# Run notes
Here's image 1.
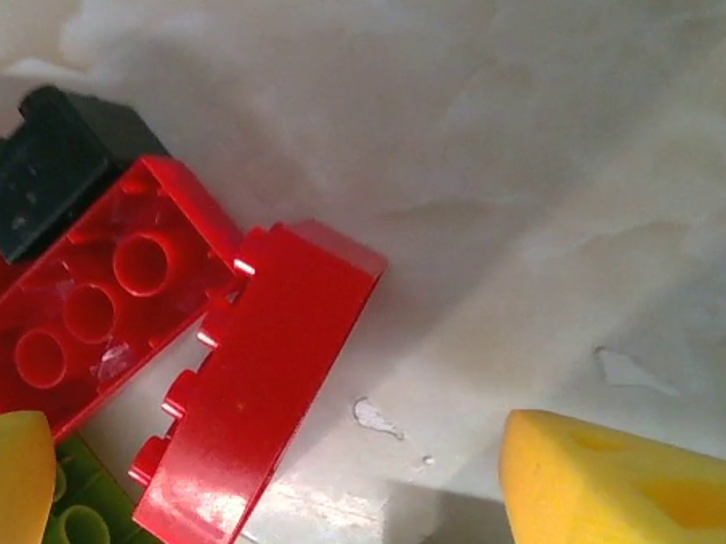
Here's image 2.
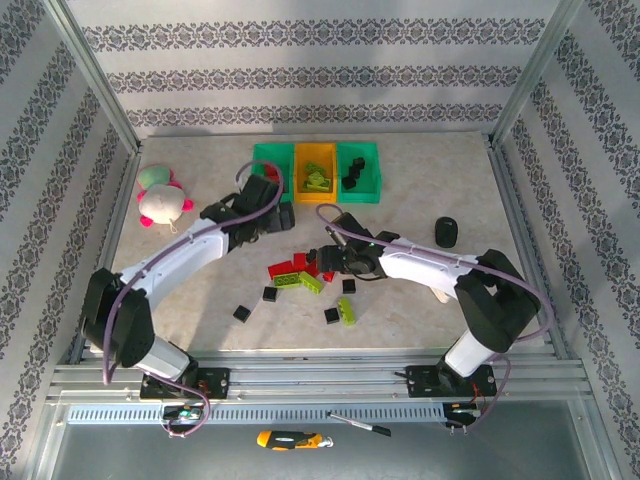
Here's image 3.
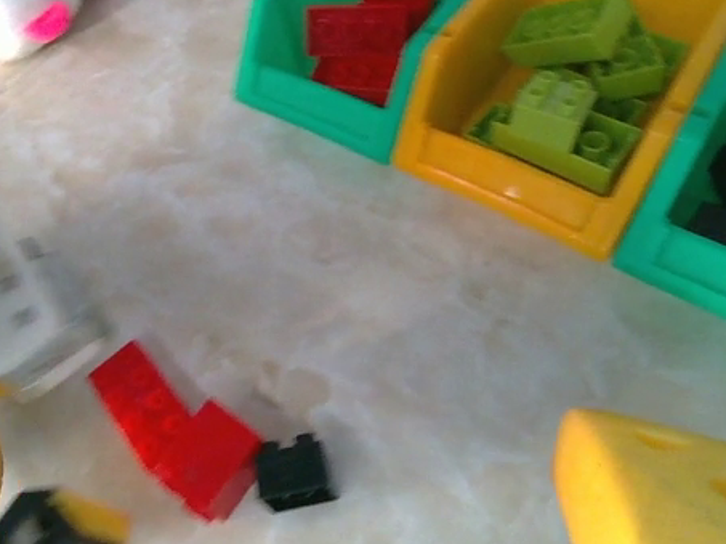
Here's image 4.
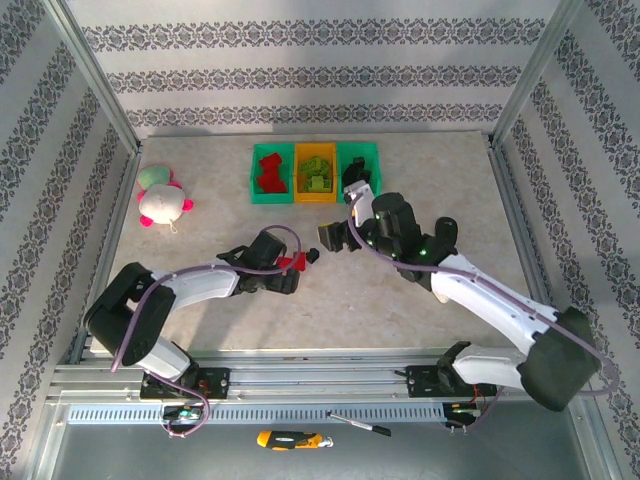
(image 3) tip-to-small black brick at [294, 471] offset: Right: 0.8 cm; down: 14.7 cm; forward: 12.4 cm
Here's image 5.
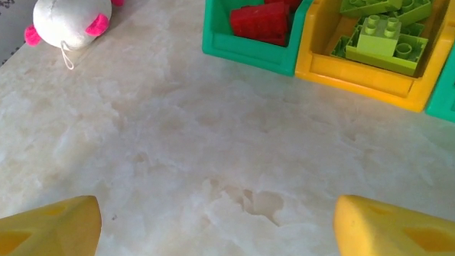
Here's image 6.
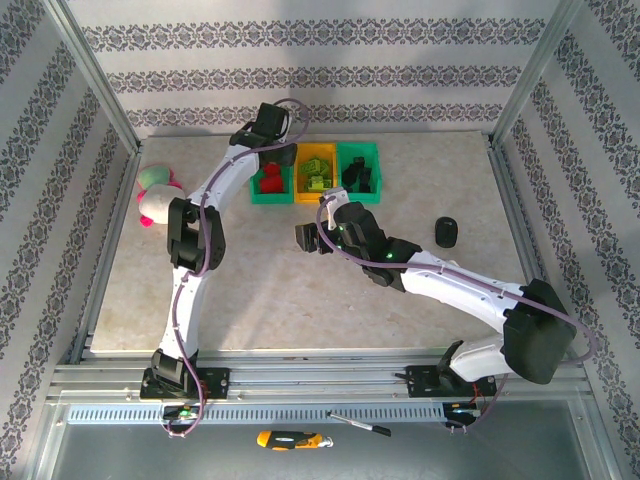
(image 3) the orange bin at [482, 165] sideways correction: Right: 10.8 cm
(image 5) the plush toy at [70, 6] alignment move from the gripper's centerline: Left: 21.2 cm; up: 0.2 cm
